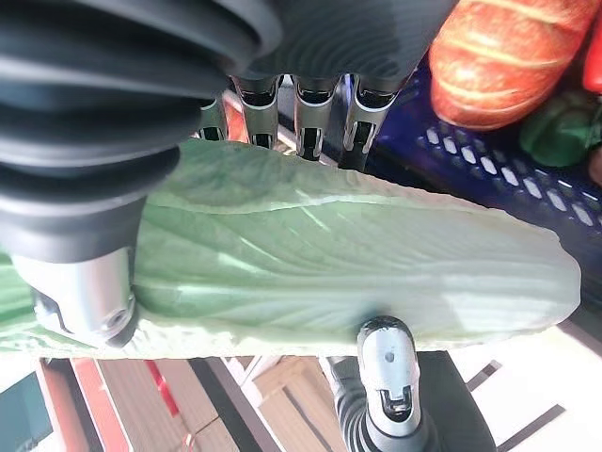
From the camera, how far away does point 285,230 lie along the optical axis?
0.11 meters

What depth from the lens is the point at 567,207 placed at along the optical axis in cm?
35.6

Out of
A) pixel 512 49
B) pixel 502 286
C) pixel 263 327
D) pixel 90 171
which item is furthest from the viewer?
pixel 512 49

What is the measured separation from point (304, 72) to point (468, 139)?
421mm

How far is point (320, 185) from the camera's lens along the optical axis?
0.12m

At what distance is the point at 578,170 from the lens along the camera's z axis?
0.36 m

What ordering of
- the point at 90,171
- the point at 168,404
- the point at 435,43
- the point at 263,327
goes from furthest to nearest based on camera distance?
the point at 168,404 > the point at 435,43 > the point at 263,327 > the point at 90,171

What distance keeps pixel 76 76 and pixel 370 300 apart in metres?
0.11

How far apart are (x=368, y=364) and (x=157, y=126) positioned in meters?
0.11

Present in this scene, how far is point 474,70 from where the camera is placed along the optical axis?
0.30 meters

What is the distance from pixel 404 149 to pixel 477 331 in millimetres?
354

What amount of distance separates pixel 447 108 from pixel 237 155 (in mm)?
342

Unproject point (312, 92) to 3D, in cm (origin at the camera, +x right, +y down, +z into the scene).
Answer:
(1.1, -6.3, 12.8)

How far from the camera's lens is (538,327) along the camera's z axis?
0.15 meters

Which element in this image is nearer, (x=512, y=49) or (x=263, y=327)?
(x=263, y=327)

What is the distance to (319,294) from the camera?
0.11m

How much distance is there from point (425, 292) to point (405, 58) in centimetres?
8.7

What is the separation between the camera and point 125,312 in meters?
0.09

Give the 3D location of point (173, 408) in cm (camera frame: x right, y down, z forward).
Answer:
(-18.2, 27.1, 48.5)

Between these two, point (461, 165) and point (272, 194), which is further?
point (461, 165)

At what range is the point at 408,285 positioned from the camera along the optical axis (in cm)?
12.3

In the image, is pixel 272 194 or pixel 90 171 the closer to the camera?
pixel 90 171

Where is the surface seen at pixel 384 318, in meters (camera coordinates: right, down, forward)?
(0.040, 0.032, 0.122)
